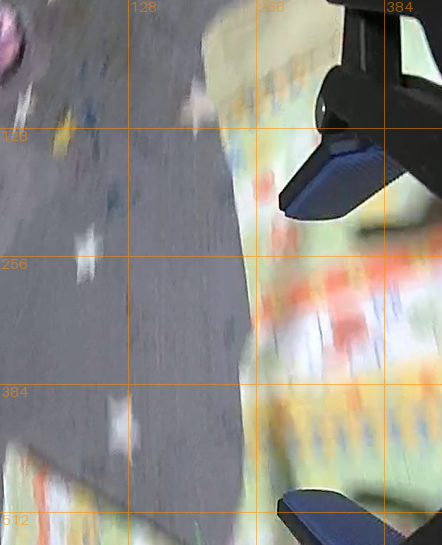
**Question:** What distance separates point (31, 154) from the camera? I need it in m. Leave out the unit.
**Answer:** 0.338

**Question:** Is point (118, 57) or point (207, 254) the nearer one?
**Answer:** point (207, 254)

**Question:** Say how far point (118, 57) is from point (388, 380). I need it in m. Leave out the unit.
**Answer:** 0.208

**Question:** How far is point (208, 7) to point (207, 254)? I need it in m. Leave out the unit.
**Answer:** 0.111

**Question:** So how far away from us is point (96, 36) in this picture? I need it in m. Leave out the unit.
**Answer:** 0.305

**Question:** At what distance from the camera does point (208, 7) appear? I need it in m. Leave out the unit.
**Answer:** 0.246

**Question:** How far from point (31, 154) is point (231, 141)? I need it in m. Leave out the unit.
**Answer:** 0.160

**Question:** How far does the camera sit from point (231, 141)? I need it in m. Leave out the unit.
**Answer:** 0.228

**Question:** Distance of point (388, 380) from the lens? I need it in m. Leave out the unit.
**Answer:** 0.171

